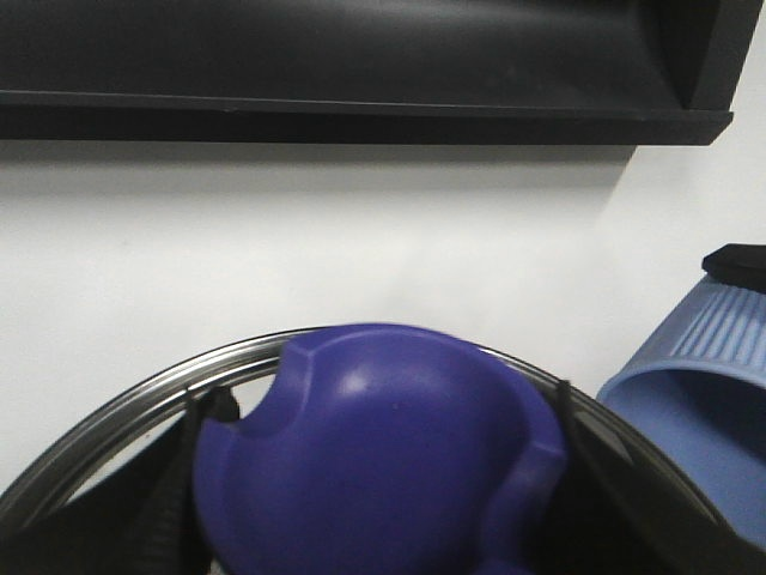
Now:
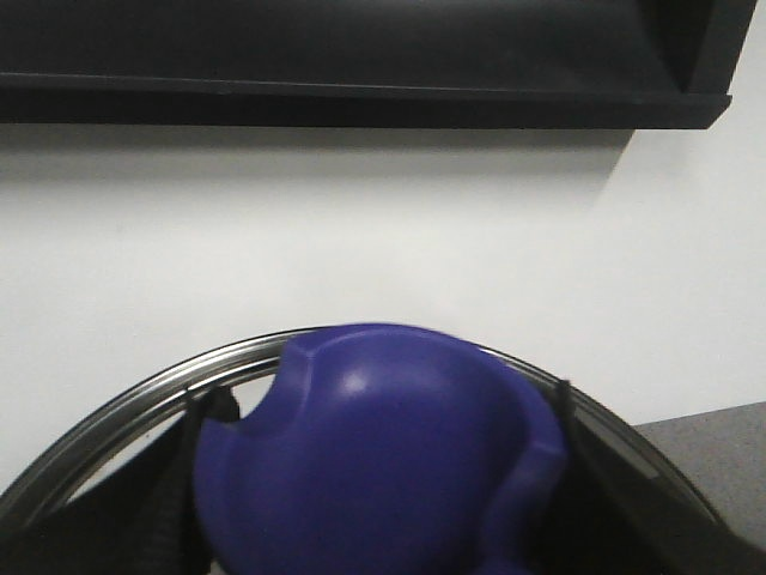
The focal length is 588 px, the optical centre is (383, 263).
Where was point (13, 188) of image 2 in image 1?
[17, 202]
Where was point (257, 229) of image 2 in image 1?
[260, 243]
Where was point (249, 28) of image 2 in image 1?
[253, 45]
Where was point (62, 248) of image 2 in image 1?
[65, 262]
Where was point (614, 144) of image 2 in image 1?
[617, 159]
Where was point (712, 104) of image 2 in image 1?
[714, 121]
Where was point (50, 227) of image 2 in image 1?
[54, 240]
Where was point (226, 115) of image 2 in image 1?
[230, 132]
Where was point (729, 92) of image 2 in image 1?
[731, 109]
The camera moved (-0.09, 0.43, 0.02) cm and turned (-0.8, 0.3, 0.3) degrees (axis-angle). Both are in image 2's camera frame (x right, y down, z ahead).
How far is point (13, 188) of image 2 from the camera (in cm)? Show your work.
In image 1: (17, 202)
Lens distortion: small
With the camera's turn undone = (17, 202) rotated by (0.8, -0.3, -0.3) degrees = (12, 195)
Parallax in y = 195 - 188 = 7 px, too small to triangulate
Depth by eye ≈ 33.2 cm
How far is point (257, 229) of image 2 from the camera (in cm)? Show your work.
In image 1: (260, 243)
Lens distortion: small
With the camera's turn undone = (260, 243) rotated by (0.8, -0.3, -0.3) degrees = (257, 235)
Parallax in y = 235 - 229 = 6 px, too small to triangulate
Depth by eye ≈ 38.6 cm
